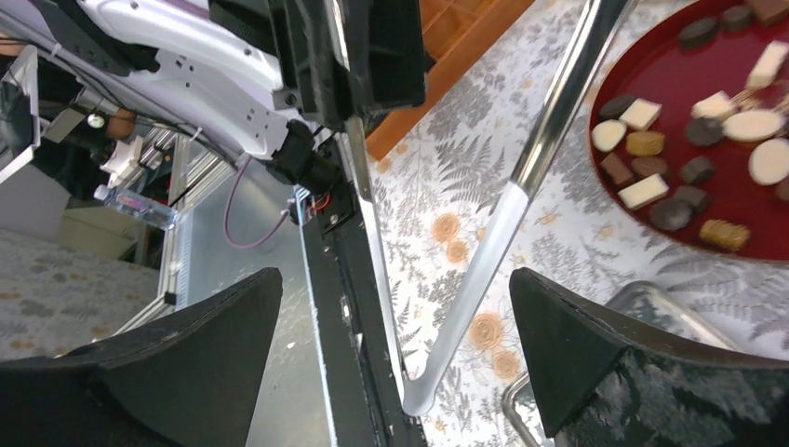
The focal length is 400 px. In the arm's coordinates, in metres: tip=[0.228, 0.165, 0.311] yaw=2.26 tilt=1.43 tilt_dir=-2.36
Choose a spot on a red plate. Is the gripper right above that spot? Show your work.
Red plate: at (712, 88)
Spot straight below the gripper: (582, 384)
Gap right in the picture ≈ 0.182 m
Gap up in the picture ≈ 0.259 m
Picture right, in the arm's axes = (cos(yaw), sin(yaw)) = (cos(2.26), sin(2.26)) = (-0.636, 0.772)
Picture up, in the arm's axes = (-sin(yaw), cos(yaw)) = (-0.772, -0.636)
Move = gap right × picture right + gap up × picture up = 0.182 × (-0.636, 0.772) + 0.259 × (-0.772, -0.636) = (-0.316, -0.024) m
New position = tip + move = (0.228, 0.165) + (-0.316, -0.024) = (-0.088, 0.141) m
Distance to move = √((-0.316)² + (-0.024)²) = 0.317 m
Lined up (within 0.02 m)? 0.317 ≥ 0.02, so no
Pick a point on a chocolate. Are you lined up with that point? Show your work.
Chocolate: at (693, 170)
Spot straight below the gripper: (582, 384)
Gap right in the picture ≈ 0.138 m
Gap up in the picture ≈ 0.165 m
Picture right, in the arm's axes = (cos(yaw), sin(yaw)) = (cos(2.26), sin(2.26)) = (-0.636, 0.772)
Picture up, in the arm's axes = (-sin(yaw), cos(yaw)) = (-0.772, -0.636)
Move = gap right × picture right + gap up × picture up = 0.138 × (-0.636, 0.772) + 0.165 × (-0.772, -0.636) = (-0.215, 0.002) m
New position = tip + move = (0.228, 0.165) + (-0.215, 0.002) = (0.013, 0.167) m
Distance to move = √((-0.215)² + 0.002²) = 0.215 m
Lined up (within 0.02 m)? 0.215 ≥ 0.02, so no
